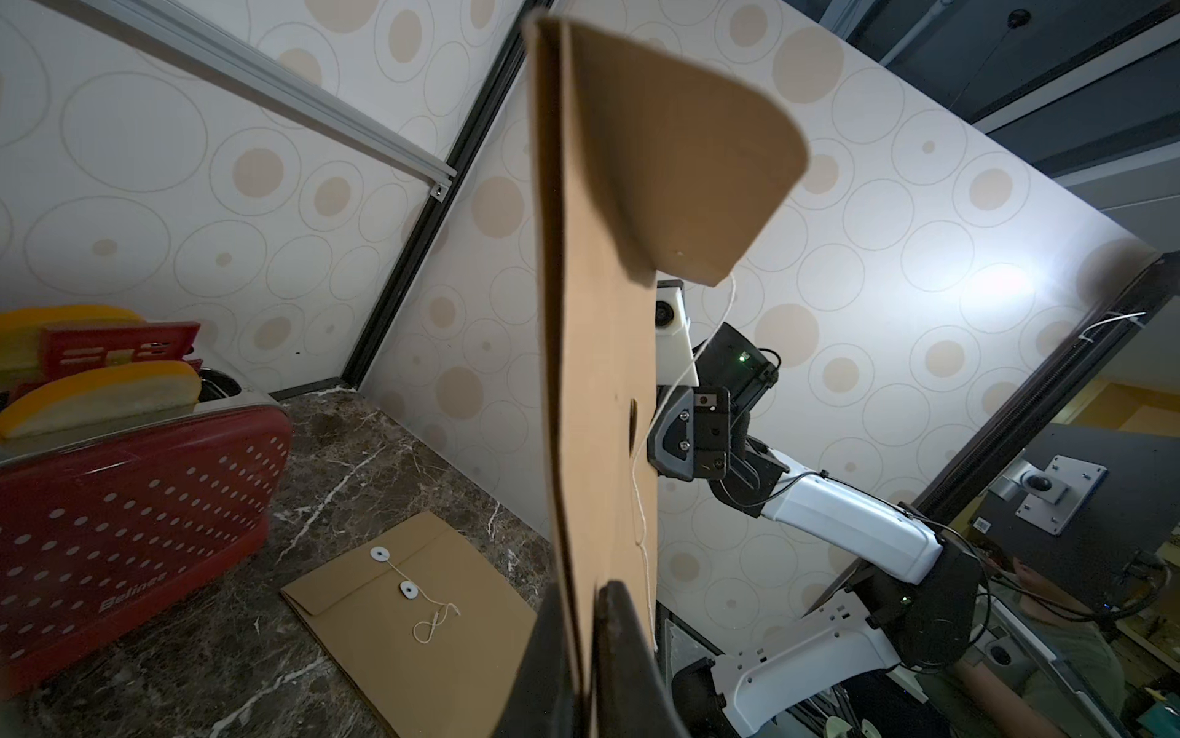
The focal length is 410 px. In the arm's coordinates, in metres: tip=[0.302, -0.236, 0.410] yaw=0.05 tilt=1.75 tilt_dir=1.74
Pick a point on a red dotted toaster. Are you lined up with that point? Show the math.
Red dotted toaster: pixel (133, 500)
Going straight down, the gripper lands: below the picture
Gap right in the picture ≈ -0.225 m
Gap up in the picture ≈ 0.178 m
Picture right, in the arm's axes = (cos(yaw), sin(yaw)) = (cos(0.05), sin(0.05)) = (0.999, 0.050)
Picture up, in the arm's axes = (-sin(yaw), cos(yaw)) = (-0.050, 0.999)
Move = gap right * picture right + gap up * picture up = -0.225 * (0.999, 0.050) + 0.178 * (-0.050, 0.999) = (-0.234, 0.167) m
Target = tip + move = (0.302, -0.236) + (-0.234, 0.167) = (0.068, -0.069) m
Length of the move = sqrt((-0.234)^2 + 0.167^2) = 0.287 m
Lined up (within 0.02 m)? 0.287 >= 0.02, so no
